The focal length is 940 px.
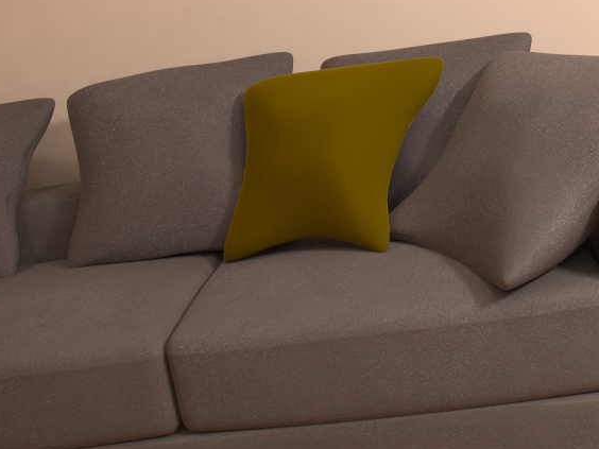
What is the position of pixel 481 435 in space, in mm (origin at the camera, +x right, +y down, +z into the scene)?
(411, 477, 2150)

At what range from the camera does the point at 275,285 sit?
239cm

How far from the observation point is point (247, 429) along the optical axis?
2.23m

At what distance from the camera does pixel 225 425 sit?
7.27 feet

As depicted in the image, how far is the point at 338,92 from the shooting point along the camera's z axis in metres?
2.59

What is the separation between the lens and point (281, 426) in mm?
2212

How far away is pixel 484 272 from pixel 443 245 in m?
0.21

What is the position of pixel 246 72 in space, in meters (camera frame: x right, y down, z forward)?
(-0.17, -0.48, 2.97)

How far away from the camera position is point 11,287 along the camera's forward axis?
2.83 m

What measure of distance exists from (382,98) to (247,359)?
2.68 feet

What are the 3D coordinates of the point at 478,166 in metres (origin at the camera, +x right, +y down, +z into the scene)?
(0.43, -0.14, 2.28)

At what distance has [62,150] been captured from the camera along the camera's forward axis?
3.61m

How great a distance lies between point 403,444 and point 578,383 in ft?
1.36

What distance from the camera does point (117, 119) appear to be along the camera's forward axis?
2.93 metres

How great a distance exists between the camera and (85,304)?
8.20ft

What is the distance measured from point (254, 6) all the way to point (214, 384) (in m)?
1.67

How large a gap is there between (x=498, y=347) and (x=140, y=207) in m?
1.25

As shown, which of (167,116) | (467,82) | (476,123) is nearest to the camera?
(476,123)

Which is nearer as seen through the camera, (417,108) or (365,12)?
(417,108)

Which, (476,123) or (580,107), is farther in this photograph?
(476,123)

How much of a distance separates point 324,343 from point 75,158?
1.83 m

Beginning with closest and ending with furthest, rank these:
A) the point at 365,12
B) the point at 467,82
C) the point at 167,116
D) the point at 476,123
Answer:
the point at 476,123 → the point at 467,82 → the point at 167,116 → the point at 365,12

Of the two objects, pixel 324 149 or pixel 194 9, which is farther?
pixel 194 9
